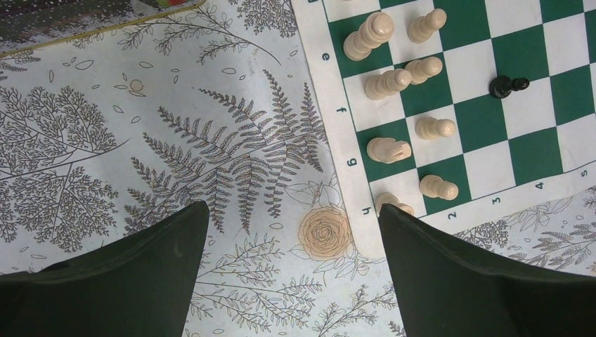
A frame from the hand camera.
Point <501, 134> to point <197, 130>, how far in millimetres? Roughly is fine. 217
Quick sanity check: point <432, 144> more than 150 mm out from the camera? yes
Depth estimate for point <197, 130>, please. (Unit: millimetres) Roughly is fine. 198
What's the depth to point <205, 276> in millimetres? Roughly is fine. 212
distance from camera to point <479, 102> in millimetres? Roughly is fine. 216
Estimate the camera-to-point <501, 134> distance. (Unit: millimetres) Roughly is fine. 221
